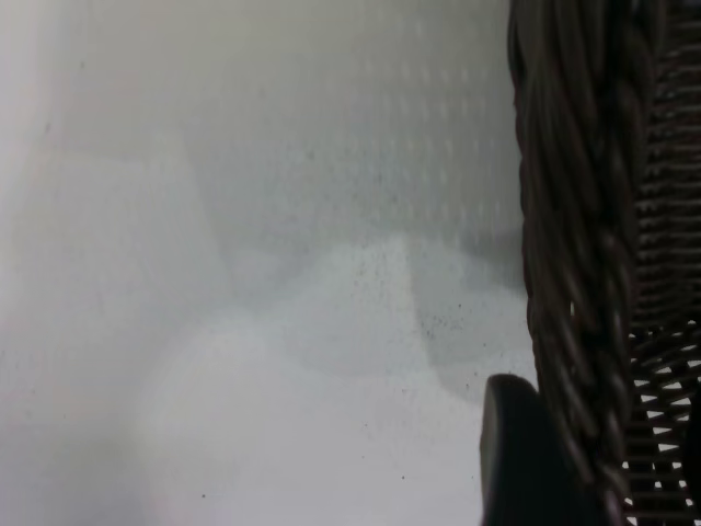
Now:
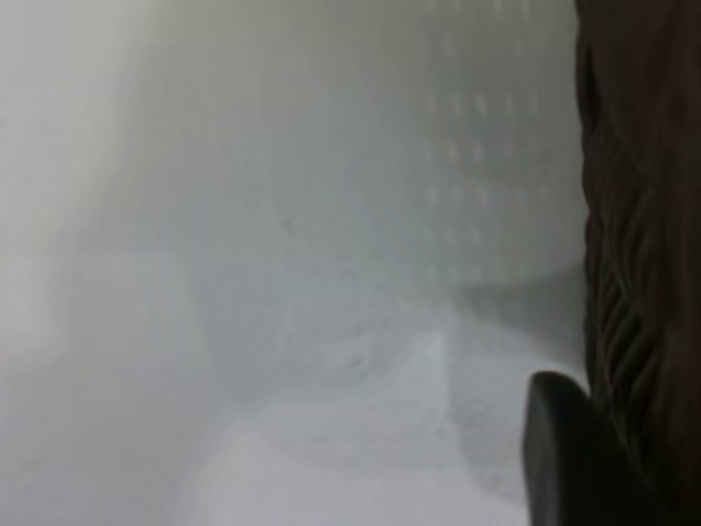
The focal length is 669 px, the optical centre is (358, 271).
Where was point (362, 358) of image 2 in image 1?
[358, 285]
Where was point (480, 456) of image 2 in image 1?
[451, 372]
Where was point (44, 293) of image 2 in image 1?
[98, 220]
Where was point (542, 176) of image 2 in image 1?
[508, 133]
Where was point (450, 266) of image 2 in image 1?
[433, 207]
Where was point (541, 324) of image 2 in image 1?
[504, 258]
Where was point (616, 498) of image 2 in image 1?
on the gripper
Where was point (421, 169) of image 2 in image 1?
[412, 124]
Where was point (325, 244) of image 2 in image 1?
[333, 185]
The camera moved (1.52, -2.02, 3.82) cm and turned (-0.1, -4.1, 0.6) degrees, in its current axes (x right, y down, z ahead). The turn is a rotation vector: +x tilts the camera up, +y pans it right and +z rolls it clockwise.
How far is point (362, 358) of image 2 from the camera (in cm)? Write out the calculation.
Same point in image 1: (358, 285)
Lens distortion: small
Without the rotation = (358, 285) rotated by (0.1, 4.1, -0.6) degrees = (406, 284)
Disparity in y = 284 − 358 = -74 px
Pixels from centre = 284 − 271 = 13 px
Depth = (focal length × move down − pixels from centre × move ahead) / disparity = (669 × (-2.02) − 13 × 3.82) / (-74) = (-1351.38 − 49.66) / (-74) = -1401.04 / (-74) = 18.9 cm
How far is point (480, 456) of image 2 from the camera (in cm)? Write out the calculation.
Same point in image 1: (451, 372)
Lens distortion: small
Without the rotation = (451, 372) rotated by (0.1, 4.1, -0.6) degrees = (501, 371)
Disparity in y = 371 − 456 = -85 px
Pixels from centre = 371 − 271 = 100 px
Depth = (focal length × move down − pixels from centre × move ahead) / disparity = (669 × (-2.02) − 100 × 3.82) / (-85) = (-1351.38 − 382) / (-85) = -1733.38 / (-85) = 20.4 cm
